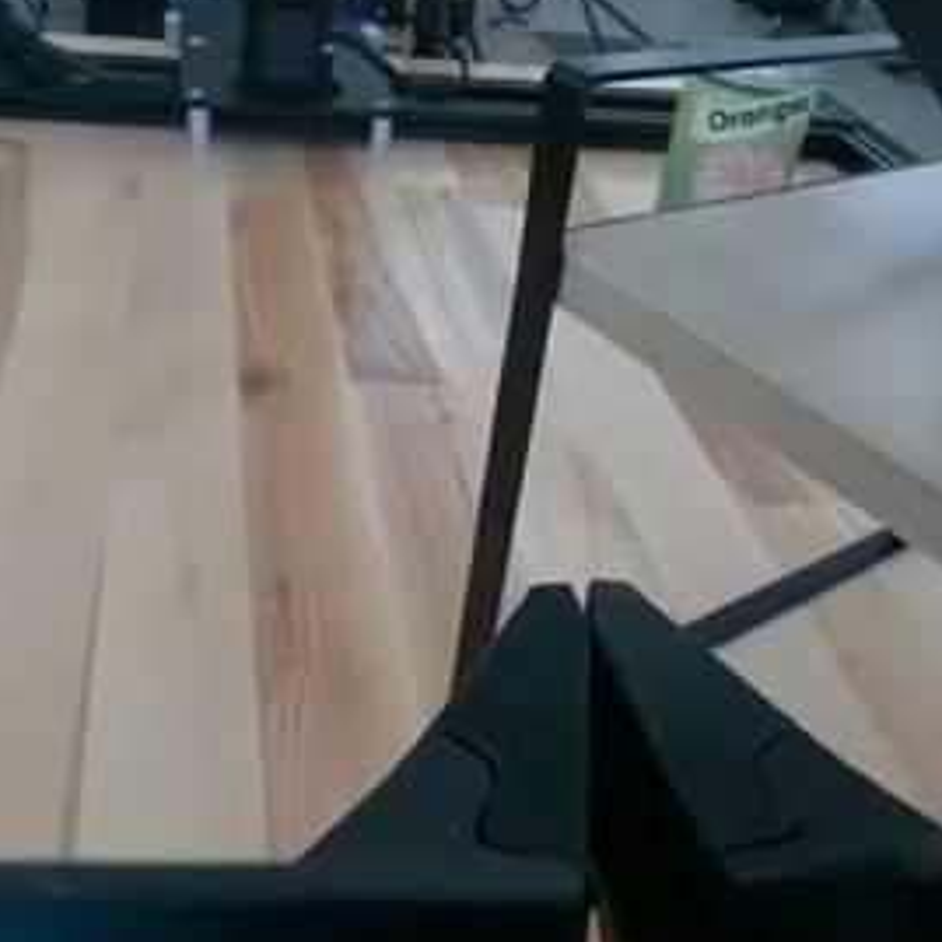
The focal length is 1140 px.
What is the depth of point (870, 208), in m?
0.259
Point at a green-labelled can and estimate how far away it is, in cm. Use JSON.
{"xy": [744, 110], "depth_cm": 55.2}
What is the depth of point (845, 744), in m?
0.319
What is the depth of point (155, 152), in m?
0.629
